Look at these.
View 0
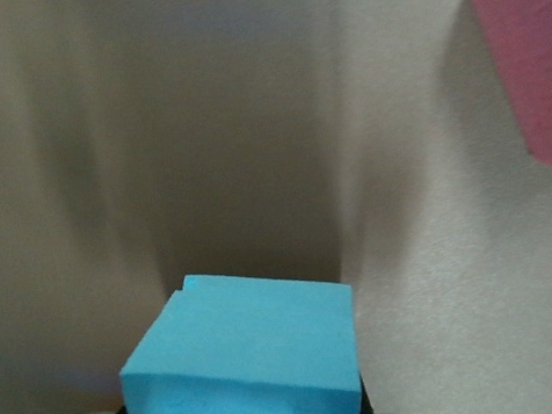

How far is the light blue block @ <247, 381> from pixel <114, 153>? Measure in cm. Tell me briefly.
Roughly 10.8 centimetres.
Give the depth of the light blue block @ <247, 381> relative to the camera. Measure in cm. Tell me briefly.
Approximately 11.0 centimetres.
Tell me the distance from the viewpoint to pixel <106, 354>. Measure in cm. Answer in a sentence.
That's 20.0 centimetres.
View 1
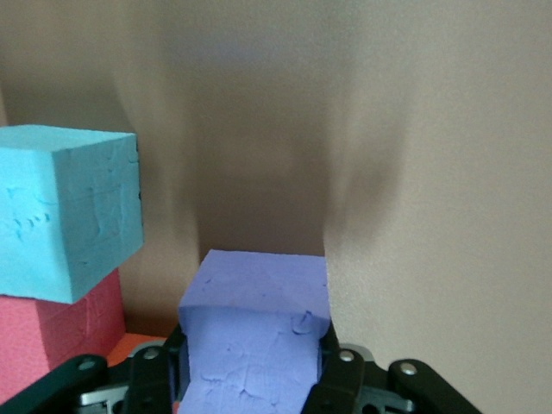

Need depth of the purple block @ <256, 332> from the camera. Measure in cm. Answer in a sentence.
I'd say 12.8 centimetres.
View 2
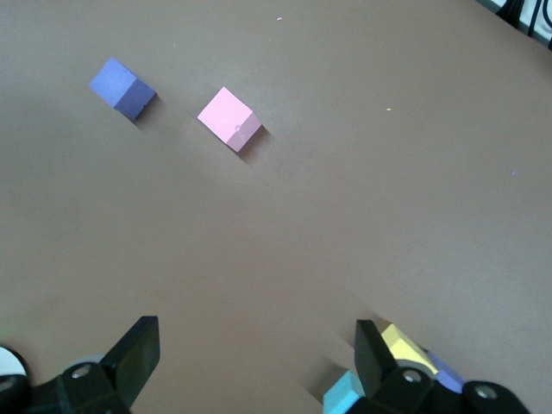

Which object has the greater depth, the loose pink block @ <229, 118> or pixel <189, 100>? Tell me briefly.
pixel <189, 100>
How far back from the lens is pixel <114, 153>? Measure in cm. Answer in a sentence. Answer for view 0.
I'd say 17.7 centimetres.
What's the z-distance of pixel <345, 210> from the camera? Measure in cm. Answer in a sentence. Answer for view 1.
I'd estimate 16.9 centimetres.
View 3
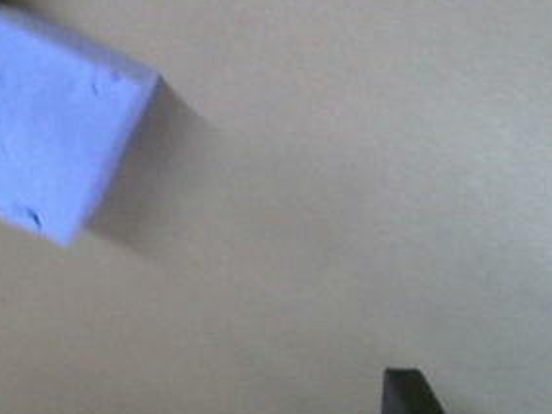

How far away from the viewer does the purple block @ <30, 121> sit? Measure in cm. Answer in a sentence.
I'd say 23.8 centimetres.
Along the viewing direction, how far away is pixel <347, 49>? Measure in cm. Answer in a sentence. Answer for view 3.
It's roughly 29.6 centimetres from the lens.
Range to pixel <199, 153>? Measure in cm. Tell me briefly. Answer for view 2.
Looks like 54.9 centimetres.
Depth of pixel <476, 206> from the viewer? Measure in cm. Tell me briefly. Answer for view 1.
16.2 centimetres or so.
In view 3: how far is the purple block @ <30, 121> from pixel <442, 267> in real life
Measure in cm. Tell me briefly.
17.8 centimetres
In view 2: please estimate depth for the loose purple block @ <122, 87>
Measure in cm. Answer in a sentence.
The depth is 51.0 centimetres.
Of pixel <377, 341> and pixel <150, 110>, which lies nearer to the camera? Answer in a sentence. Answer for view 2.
That's pixel <377, 341>.
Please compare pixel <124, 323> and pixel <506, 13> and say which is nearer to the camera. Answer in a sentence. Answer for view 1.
The nearer one is pixel <506, 13>.
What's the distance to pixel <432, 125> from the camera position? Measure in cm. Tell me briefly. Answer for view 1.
About 15.3 centimetres.
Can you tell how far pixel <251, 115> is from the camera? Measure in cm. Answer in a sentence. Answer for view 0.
It's about 16.4 centimetres away.
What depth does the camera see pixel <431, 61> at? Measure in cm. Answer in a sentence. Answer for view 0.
It's roughly 14.9 centimetres from the lens.
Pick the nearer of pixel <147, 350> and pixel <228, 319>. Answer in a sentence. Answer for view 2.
Pixel <147, 350> is nearer.
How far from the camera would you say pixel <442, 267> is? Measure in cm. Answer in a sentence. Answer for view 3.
Pixel <442, 267> sits about 32.1 centimetres away.
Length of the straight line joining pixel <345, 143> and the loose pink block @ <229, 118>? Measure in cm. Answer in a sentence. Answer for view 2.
It comes to 17.7 centimetres.
